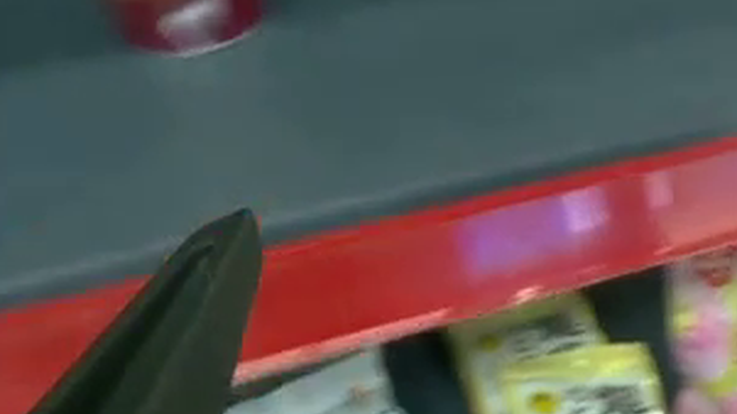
Could you figure out which of the spot at (466, 113) and the spot at (708, 314) is farther away? Answer: The spot at (708, 314), it's more distant.
Could you figure out which of the spot at (454, 57) and the spot at (238, 187) is farther away? Answer: The spot at (454, 57), it's more distant.
Tell me how far it is between the spot at (735, 64) and the spot at (434, 300). Answer: They're about 0.155 m apart.
Find the depth of the spot at (434, 300). Answer: Depth: 0.275 m.
